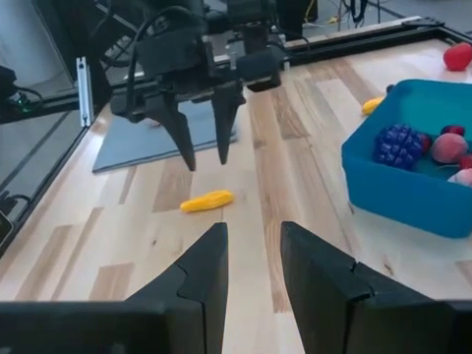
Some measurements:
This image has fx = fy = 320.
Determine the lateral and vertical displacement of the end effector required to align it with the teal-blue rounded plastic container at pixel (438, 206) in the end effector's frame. 17 cm to the right, 6 cm down.
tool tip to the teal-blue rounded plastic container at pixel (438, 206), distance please 23 cm.
